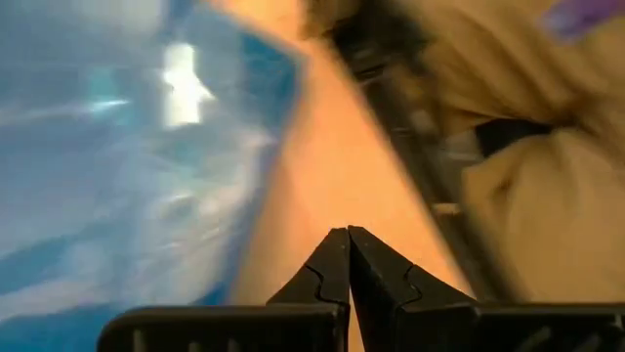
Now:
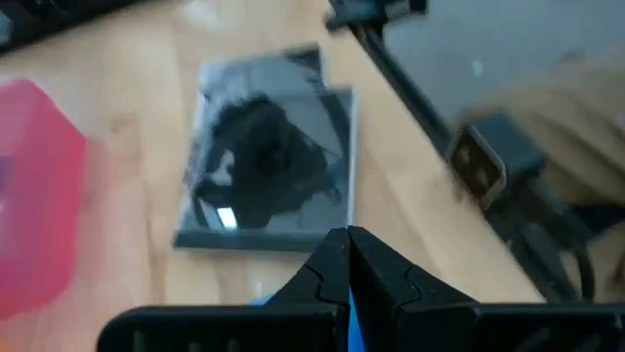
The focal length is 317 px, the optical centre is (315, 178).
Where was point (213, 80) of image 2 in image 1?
out of view
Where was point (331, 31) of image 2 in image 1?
out of view
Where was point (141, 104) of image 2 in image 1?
out of view
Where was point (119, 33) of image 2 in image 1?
out of view
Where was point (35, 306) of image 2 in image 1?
out of view
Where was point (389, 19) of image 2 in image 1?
out of view
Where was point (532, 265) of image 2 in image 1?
[381, 108]
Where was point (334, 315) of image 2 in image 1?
on the gripper
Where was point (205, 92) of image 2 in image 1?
out of view
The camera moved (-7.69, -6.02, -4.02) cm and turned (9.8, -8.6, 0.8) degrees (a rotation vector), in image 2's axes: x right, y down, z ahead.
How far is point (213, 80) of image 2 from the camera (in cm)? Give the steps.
In image 1: out of view, so can't triangulate
Estimated depth ≈ 30.3 cm
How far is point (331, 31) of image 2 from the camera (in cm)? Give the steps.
In image 1: out of view, so can't triangulate
Estimated depth ≈ 32.5 cm
